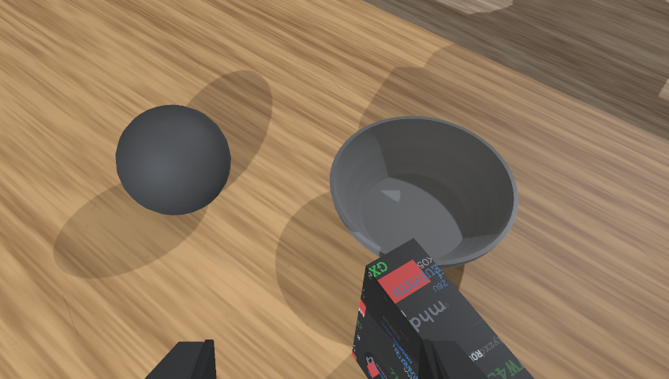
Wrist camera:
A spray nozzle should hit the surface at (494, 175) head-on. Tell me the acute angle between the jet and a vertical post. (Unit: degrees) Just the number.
67
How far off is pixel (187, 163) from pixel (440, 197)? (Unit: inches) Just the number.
5.3
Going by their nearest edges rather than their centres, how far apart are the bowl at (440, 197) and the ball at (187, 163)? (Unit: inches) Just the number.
2.1
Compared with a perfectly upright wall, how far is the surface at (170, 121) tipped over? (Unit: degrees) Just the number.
81
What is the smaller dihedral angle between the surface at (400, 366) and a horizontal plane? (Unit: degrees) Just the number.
90
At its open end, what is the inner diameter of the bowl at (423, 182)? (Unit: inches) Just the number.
3.5
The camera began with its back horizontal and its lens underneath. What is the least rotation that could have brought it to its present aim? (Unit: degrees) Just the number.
37
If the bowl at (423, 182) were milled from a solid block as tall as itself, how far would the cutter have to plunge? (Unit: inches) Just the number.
1.1
